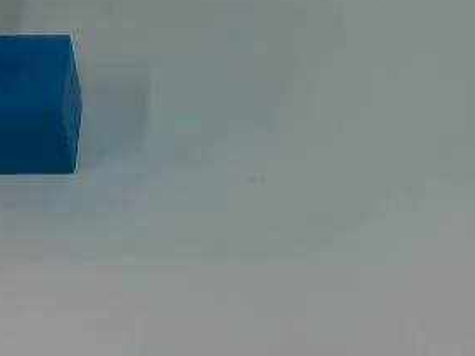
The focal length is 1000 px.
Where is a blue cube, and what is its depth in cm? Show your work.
Pixel: (20, 88)
Edge pixels: (19, 37), (19, 173)
Span in pixels = 173 − 37 = 136 px
Real span ≈ 6.7 cm
Distance = focal length × real span / span in pixels = 1000 × 6.7 / 136 = 49.3 cm
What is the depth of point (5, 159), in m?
0.490
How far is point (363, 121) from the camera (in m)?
0.521
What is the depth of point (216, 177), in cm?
49.8
